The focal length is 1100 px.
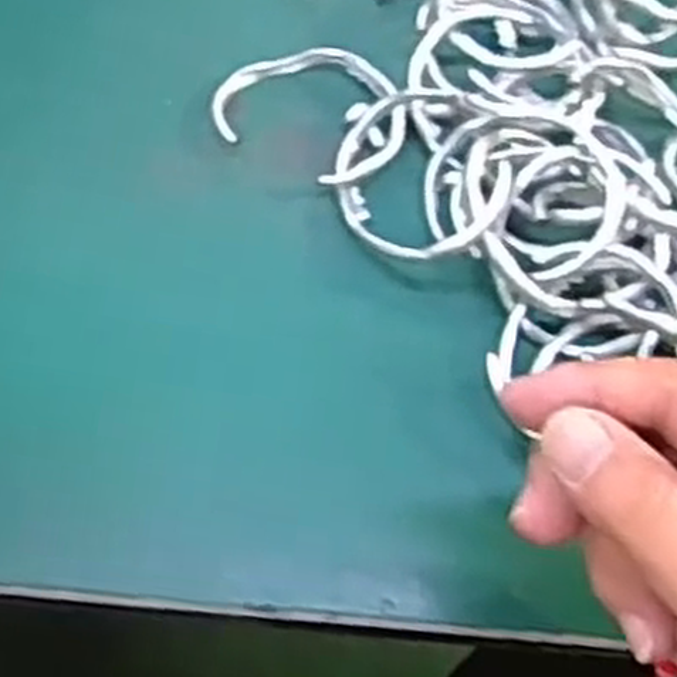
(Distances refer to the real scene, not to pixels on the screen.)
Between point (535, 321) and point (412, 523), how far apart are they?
0.079 meters

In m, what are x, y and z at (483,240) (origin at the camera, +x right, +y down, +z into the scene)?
(0.045, -0.032, 0.361)

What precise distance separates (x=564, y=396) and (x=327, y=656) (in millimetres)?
714

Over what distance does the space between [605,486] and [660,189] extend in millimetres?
143

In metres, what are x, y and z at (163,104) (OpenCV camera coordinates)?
(-0.064, -0.086, 0.396)

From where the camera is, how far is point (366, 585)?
340 mm

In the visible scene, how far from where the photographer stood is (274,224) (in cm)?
38.2

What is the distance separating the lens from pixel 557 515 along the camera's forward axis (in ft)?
0.925

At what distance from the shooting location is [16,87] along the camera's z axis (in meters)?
0.397

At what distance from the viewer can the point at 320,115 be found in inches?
15.54

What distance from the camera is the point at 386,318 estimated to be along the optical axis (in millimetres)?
368

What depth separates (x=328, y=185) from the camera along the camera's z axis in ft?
1.263

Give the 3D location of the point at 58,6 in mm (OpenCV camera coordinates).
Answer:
(-109, -130, 412)

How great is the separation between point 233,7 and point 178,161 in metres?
0.072

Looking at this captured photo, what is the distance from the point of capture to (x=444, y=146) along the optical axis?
39.2cm

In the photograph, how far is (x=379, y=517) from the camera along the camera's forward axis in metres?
0.345
